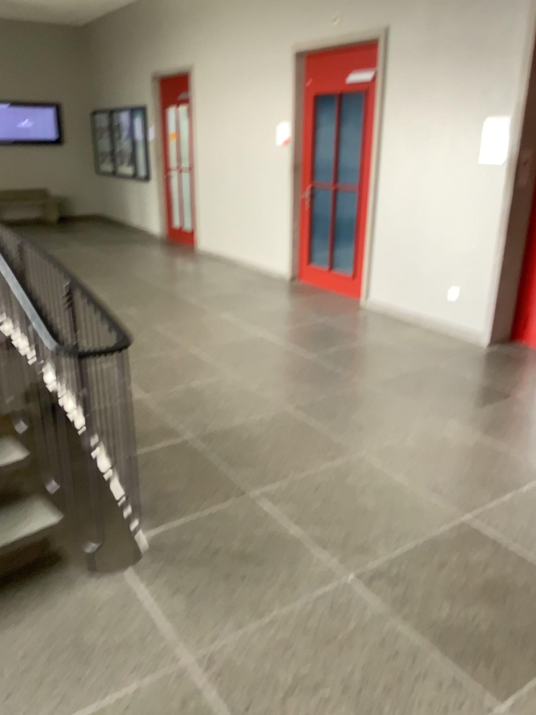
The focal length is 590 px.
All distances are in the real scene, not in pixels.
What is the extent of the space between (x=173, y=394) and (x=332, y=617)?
211 centimetres

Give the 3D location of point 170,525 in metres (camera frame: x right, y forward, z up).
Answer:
(-0.42, 2.58, -0.77)

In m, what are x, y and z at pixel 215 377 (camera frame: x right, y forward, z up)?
(-0.37, 4.19, -0.19)

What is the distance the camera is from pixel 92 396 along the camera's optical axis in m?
2.83

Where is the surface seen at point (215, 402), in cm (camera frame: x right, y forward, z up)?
(-33, 380, -34)

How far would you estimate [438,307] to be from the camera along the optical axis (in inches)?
197

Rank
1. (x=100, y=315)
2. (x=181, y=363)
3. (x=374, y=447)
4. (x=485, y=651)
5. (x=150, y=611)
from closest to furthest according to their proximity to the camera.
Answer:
(x=485, y=651) < (x=150, y=611) < (x=100, y=315) < (x=374, y=447) < (x=181, y=363)

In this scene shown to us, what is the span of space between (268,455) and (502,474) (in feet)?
3.89

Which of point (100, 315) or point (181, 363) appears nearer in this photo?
point (100, 315)

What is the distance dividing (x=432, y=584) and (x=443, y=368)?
2326 mm

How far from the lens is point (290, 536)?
2510 mm

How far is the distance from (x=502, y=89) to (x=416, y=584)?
143 inches

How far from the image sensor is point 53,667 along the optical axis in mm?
1874

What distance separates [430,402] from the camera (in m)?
3.82

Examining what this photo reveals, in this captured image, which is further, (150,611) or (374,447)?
(374,447)

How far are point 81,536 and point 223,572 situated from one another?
56cm

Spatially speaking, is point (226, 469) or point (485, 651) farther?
point (226, 469)

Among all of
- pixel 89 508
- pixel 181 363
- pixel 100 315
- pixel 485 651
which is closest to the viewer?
pixel 485 651

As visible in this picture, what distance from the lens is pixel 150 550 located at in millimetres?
2436

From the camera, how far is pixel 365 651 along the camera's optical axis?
1.95m

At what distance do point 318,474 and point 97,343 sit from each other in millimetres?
1261

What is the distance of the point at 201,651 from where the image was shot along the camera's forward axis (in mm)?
1930

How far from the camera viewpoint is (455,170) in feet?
15.4
